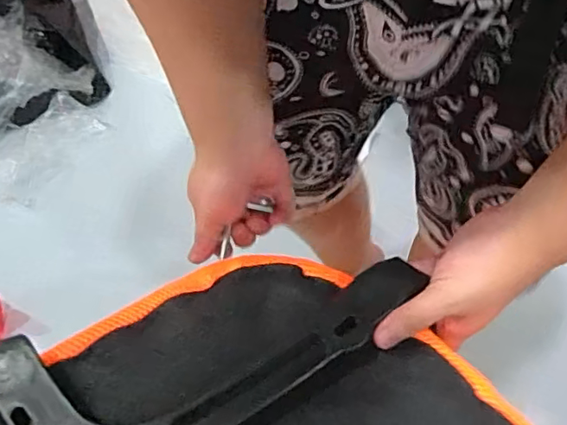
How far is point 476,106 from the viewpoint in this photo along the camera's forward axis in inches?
15.20

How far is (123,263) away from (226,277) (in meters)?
0.852

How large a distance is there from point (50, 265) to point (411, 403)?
0.914 metres

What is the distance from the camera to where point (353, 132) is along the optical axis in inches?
19.39

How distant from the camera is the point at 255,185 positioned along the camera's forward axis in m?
0.413

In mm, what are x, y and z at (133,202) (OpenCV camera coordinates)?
(-322, -19, 1223)

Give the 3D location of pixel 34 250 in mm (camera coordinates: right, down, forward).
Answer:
(-466, 73, 1065)

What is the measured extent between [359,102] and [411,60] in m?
0.075

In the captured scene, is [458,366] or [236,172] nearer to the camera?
[458,366]

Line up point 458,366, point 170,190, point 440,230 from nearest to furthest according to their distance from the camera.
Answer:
point 458,366
point 440,230
point 170,190

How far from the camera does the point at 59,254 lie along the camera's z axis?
1.086 meters

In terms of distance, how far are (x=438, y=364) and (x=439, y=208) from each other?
0.197 meters

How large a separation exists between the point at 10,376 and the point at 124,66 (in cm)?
103.9

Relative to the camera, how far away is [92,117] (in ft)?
3.945

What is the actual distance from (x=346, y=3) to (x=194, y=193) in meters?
0.170

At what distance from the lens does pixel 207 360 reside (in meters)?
0.340

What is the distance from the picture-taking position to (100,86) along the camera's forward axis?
1252 mm

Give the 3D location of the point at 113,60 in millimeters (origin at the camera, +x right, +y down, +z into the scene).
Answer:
(-365, -326, 1249)

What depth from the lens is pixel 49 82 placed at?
46.59 inches

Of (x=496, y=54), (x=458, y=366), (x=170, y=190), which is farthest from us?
(x=170, y=190)

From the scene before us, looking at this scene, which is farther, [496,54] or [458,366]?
[496,54]

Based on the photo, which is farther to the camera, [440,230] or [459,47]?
[440,230]

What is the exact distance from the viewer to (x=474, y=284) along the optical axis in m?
0.316
